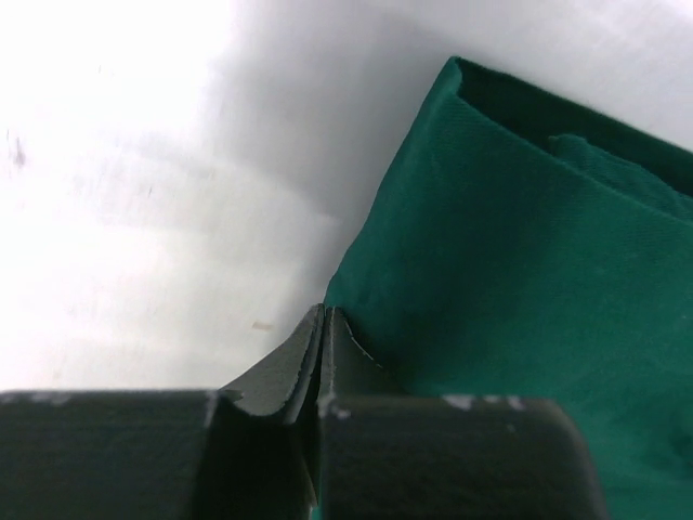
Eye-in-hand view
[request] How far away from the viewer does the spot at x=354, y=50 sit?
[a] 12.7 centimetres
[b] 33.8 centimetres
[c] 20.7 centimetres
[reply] a
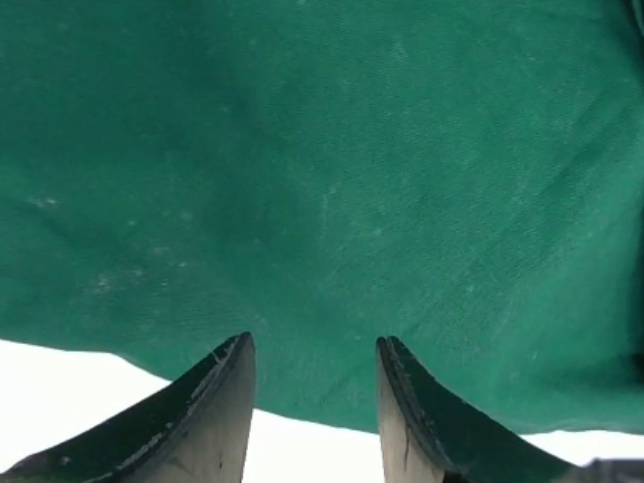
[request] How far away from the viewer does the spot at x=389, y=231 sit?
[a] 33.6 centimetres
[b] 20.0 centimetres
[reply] b
